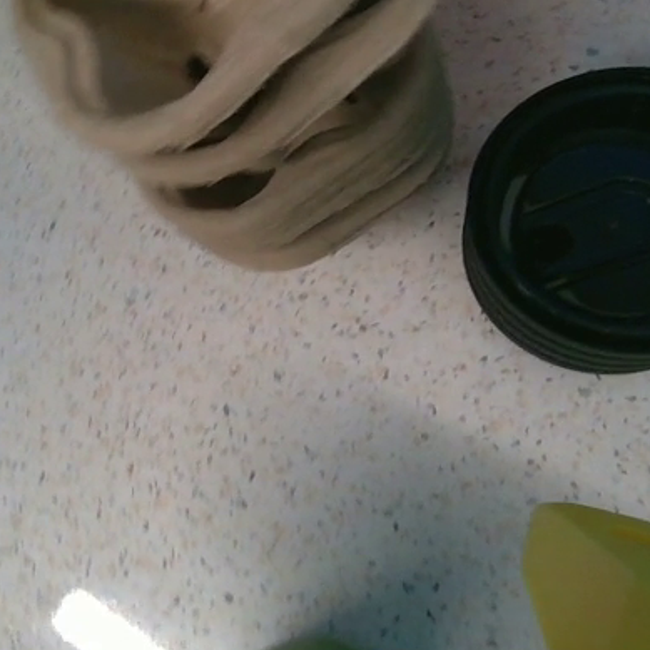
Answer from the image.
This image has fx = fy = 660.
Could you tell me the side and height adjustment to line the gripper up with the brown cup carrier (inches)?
left: 0.0, up: 2.3
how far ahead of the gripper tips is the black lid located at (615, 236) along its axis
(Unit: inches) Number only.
4.8
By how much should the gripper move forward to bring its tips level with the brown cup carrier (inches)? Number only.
2.7
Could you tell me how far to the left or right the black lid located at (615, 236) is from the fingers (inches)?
right: 4.6
